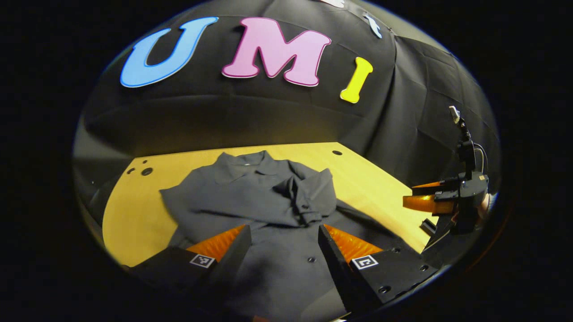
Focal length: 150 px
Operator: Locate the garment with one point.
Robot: 250,210
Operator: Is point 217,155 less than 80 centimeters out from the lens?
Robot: Yes
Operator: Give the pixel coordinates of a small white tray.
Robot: Small white tray not visible
